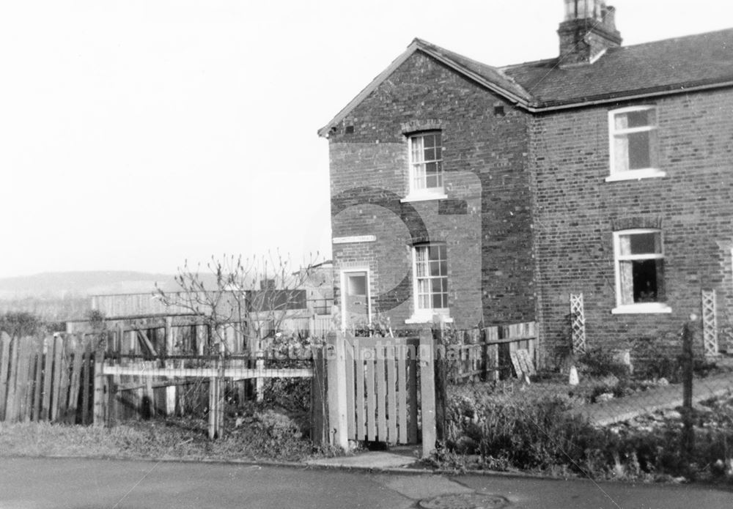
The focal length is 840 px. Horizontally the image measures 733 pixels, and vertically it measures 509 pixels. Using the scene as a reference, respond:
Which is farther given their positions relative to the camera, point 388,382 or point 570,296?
point 570,296

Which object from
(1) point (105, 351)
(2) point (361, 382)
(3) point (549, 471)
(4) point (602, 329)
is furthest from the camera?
(4) point (602, 329)

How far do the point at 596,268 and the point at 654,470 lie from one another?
1179 centimetres

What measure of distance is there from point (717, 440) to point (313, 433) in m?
4.41

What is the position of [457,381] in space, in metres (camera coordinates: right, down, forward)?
(1.48, 2.09, 13.68)

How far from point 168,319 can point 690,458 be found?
29.6 feet

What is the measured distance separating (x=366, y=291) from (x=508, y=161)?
5.06 m

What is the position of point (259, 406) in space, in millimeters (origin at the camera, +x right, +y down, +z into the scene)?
(-1557, 2211, 12125)

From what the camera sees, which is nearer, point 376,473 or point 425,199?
point 376,473

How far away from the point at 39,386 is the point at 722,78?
1476 cm

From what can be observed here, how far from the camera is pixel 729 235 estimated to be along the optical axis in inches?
710

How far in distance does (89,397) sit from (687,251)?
13.0 metres

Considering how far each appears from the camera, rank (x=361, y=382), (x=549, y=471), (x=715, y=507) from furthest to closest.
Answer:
(x=361, y=382), (x=549, y=471), (x=715, y=507)

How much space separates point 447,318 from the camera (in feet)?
67.7

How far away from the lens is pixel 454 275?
20.5 meters

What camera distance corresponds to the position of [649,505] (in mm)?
7020

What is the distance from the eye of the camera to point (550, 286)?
19.8 m

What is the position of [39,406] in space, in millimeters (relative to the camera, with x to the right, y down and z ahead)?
(-4832, 2240, 12344)

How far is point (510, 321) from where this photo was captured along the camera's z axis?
19.7 meters

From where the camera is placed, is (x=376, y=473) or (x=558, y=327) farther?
(x=558, y=327)

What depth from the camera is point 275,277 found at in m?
14.0

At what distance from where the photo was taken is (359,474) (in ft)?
28.5

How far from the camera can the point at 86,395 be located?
39.1ft
